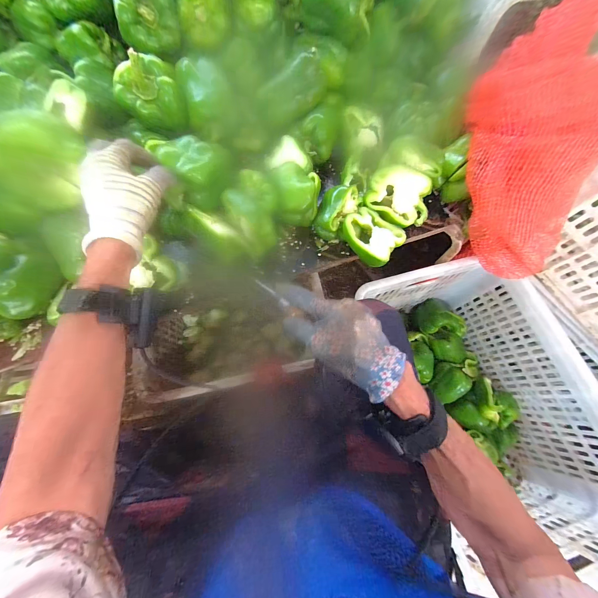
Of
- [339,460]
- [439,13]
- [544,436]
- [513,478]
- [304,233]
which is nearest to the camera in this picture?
[339,460]

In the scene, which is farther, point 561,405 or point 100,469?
point 561,405

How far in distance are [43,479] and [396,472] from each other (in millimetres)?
350

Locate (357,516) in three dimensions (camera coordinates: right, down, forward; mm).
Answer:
(74, 275, 326)

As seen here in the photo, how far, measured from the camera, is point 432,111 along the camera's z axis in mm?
475

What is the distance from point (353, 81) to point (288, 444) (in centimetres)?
69.1

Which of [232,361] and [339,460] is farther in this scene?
[232,361]

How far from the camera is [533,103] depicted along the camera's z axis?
350 millimetres

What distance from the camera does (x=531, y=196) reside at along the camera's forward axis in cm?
36.5

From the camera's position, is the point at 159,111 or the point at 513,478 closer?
the point at 159,111

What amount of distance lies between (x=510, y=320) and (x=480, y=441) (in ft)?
0.956

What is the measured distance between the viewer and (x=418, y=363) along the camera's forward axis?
656mm

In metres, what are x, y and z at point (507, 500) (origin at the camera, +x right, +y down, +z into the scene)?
(0.201, 0.194, 0.249)

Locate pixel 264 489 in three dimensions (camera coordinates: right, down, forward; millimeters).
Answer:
(-49, 268, 364)

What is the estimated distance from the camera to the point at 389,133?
0.484 meters

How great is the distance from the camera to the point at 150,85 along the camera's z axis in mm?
365

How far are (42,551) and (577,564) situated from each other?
2.256 feet

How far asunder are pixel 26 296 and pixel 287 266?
358mm

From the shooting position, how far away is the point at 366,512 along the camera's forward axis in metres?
0.325

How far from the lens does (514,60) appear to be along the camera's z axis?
41.5 centimetres

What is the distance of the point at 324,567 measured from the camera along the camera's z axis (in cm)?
31.1

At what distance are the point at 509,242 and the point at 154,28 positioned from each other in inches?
26.21

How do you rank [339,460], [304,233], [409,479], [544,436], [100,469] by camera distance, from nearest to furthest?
[100,469] → [409,479] → [339,460] → [304,233] → [544,436]
